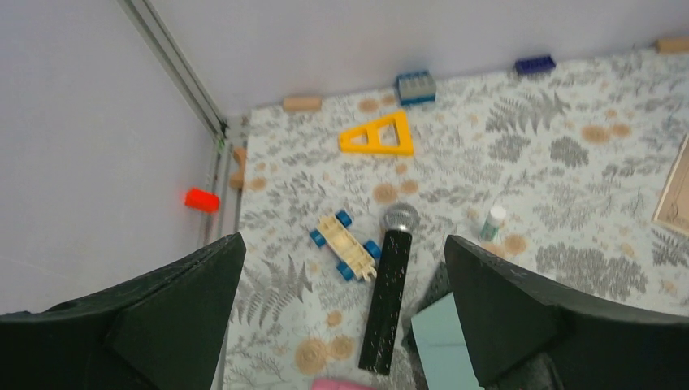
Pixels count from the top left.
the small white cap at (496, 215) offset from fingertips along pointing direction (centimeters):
18.1
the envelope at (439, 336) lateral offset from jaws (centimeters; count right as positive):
11.1
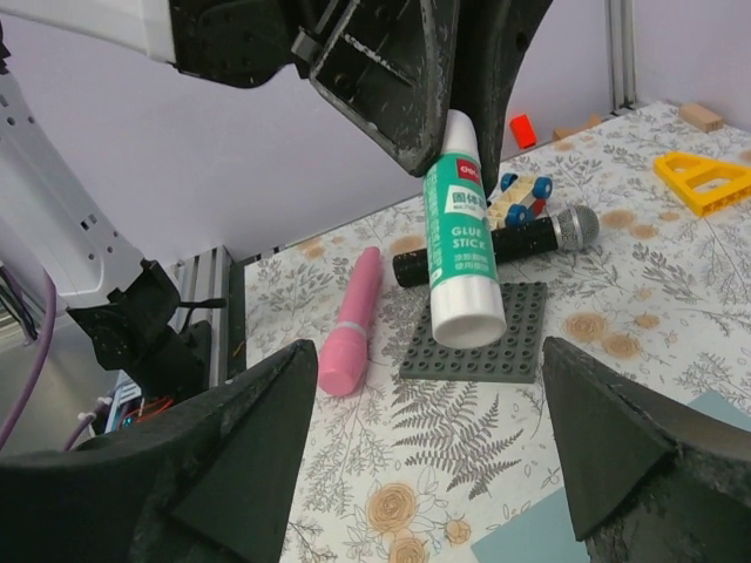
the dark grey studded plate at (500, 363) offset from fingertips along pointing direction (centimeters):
16.1
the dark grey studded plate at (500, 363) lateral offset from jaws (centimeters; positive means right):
6.4
